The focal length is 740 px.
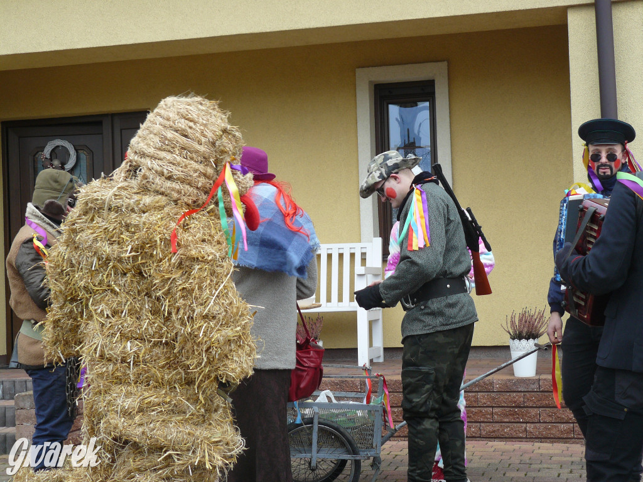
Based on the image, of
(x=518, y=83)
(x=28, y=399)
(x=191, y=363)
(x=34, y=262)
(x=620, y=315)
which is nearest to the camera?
(x=191, y=363)

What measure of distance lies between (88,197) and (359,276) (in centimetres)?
435

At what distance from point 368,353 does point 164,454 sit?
4444mm

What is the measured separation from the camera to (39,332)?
449 cm

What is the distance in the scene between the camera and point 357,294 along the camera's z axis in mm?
4000

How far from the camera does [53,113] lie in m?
8.34

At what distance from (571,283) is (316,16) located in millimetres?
3890

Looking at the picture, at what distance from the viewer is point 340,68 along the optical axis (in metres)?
7.77

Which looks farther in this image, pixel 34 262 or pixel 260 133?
pixel 260 133

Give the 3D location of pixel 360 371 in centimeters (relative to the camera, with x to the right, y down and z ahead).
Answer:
(36, 119, 670)

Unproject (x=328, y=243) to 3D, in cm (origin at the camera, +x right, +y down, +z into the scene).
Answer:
(7, 2, 782)

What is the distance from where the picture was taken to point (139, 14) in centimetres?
661

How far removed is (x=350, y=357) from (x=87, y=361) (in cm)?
522

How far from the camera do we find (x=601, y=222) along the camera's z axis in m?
3.24

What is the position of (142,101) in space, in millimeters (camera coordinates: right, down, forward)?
(-1995, -1555, 8188)

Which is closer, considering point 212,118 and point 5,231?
point 212,118

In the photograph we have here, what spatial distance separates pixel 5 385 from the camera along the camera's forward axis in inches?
267

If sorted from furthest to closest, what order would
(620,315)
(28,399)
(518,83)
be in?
(518,83), (28,399), (620,315)

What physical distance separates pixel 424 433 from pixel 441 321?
0.58m

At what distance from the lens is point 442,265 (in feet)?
12.6

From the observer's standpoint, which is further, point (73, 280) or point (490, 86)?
point (490, 86)

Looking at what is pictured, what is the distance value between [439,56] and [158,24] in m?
2.83

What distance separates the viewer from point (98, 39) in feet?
22.0
